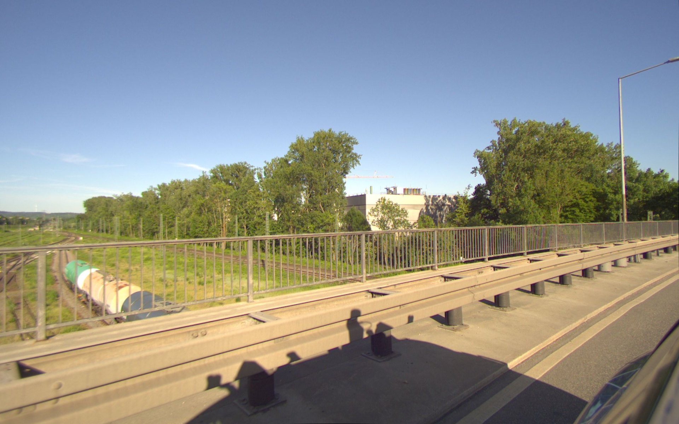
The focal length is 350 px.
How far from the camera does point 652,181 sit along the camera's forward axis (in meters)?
57.6

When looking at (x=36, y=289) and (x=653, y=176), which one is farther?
(x=653, y=176)

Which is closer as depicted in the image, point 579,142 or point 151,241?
point 151,241

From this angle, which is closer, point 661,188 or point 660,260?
point 660,260

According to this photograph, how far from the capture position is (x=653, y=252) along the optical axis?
10771 mm

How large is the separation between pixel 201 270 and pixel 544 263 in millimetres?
66424

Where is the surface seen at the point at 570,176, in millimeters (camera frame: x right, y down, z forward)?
(43301, -5600, 64479)

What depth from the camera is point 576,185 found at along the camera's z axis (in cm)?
6055

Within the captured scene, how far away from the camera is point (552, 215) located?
60335 millimetres

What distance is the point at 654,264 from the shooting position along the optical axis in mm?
9291

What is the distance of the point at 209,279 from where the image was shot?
54979 mm

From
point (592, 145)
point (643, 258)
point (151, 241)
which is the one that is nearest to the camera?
point (151, 241)

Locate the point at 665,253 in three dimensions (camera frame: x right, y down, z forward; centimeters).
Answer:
(1081, 145, 1149)

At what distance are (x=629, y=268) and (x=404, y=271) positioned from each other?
56864mm

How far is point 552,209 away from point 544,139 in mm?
25031

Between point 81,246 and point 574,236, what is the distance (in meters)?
15.9

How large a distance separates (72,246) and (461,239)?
8296 millimetres

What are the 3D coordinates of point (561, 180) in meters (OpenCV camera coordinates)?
(38.53, -4.46, 59.81)

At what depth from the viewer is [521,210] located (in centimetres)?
6222

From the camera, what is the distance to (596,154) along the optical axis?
259 ft

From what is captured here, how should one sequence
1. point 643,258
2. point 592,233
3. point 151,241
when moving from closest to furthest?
point 151,241, point 643,258, point 592,233

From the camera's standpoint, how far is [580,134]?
262 feet

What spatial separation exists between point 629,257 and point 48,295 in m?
61.3
